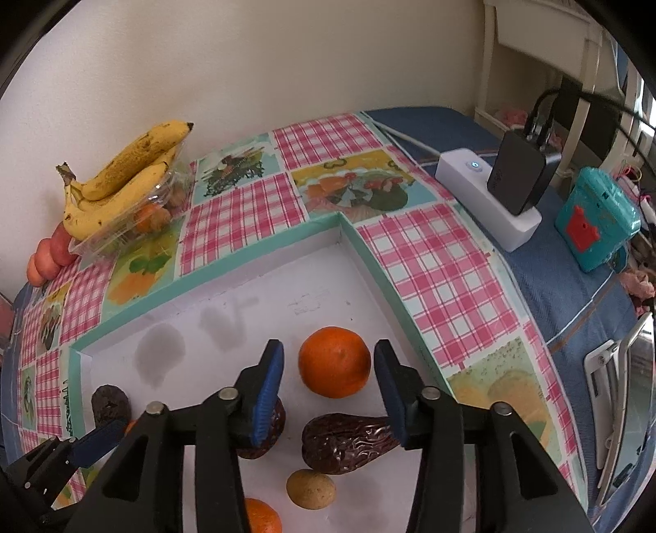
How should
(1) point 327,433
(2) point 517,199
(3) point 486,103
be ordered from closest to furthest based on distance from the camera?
(1) point 327,433
(2) point 517,199
(3) point 486,103

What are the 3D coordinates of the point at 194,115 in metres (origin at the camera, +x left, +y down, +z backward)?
(0.195, -0.243, -0.271)

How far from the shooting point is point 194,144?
0.306 meters

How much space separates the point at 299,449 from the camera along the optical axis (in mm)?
126

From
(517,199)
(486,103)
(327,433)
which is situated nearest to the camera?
(327,433)

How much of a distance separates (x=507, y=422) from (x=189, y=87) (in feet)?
1.437

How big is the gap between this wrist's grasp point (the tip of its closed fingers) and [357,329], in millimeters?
36

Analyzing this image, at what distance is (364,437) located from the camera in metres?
0.106

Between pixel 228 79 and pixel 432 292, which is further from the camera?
pixel 228 79

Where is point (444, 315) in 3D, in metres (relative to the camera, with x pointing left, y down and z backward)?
(-0.081, 0.023, -0.160)

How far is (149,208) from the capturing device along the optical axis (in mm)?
205

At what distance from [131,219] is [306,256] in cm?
20.0

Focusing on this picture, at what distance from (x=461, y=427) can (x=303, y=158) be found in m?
0.302

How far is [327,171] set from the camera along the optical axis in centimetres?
25.8

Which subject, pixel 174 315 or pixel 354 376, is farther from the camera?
pixel 174 315

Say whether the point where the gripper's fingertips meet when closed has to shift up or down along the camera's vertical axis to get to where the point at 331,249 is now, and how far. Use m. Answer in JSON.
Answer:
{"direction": "up", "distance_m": 0.061}

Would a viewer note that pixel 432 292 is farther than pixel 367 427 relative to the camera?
Yes

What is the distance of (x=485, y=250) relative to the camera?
175mm

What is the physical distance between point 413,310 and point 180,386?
17.7cm

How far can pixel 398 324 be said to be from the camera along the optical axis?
14.7 cm

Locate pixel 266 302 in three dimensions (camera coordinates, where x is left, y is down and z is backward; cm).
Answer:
(4.3, 1.5, -17.7)

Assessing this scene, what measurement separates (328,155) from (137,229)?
24.9 centimetres

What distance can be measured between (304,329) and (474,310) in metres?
0.122

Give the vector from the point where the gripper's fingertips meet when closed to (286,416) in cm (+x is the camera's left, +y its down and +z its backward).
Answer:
(2.6, 4.6, -0.8)

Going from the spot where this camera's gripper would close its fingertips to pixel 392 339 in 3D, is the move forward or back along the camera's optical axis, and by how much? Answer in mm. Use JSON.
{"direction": "forward", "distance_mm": 25}

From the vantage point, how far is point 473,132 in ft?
0.960

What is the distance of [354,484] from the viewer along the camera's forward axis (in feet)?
0.367
